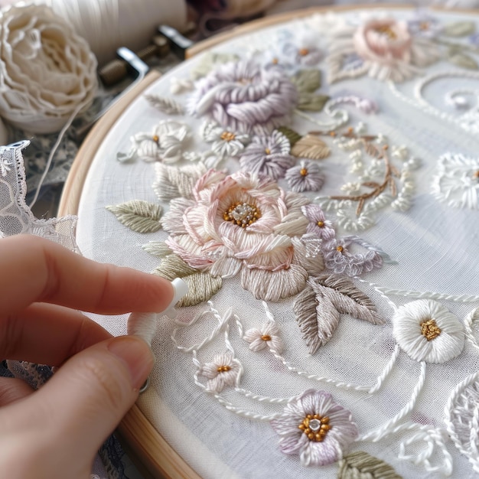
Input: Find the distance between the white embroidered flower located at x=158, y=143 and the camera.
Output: Roughly 34.6 centimetres.
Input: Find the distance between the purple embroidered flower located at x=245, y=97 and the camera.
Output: Roughly 35.5 centimetres.
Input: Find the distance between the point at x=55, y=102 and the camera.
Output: Roughly 36.2 centimetres.
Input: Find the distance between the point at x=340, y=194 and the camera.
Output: Roughly 33.3 centimetres.
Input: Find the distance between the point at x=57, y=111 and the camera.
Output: Roughly 36.1 centimetres.
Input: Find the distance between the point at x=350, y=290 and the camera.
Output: Roughly 30.1 centimetres.
